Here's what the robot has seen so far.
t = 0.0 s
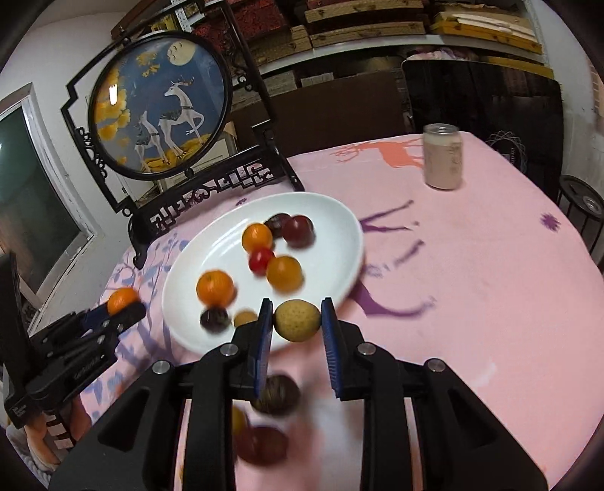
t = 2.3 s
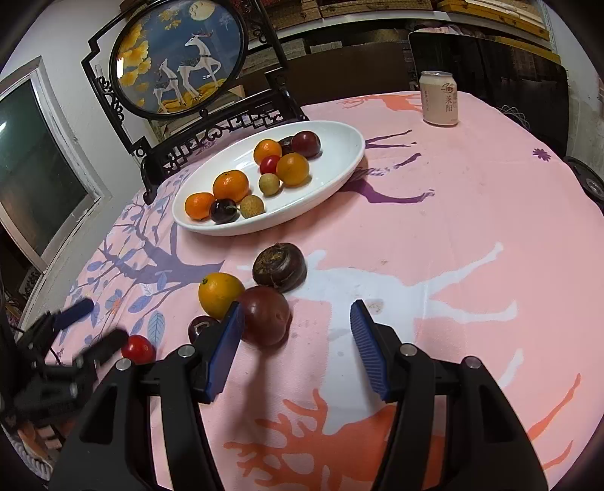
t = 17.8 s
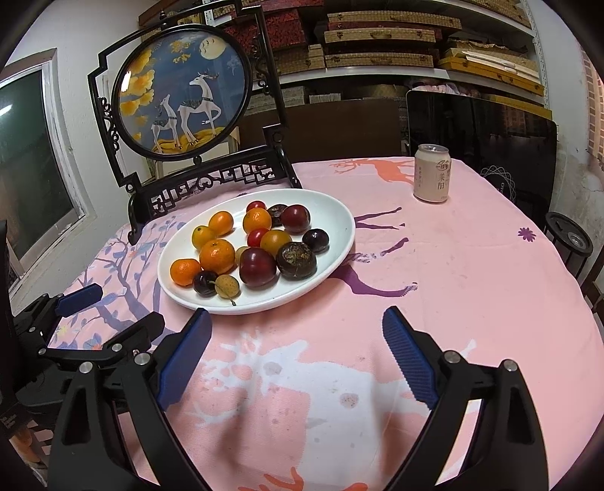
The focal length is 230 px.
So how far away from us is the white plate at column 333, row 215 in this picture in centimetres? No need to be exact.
31 cm
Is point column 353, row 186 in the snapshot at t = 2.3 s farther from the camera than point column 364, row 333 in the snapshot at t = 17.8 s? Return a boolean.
true
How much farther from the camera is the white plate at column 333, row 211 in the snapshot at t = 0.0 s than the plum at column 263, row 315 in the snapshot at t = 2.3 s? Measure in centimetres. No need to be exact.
16 cm
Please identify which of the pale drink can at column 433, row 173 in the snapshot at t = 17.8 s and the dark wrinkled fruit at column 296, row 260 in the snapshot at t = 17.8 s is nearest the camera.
the dark wrinkled fruit
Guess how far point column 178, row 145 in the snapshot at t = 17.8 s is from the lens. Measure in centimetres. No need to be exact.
40 cm
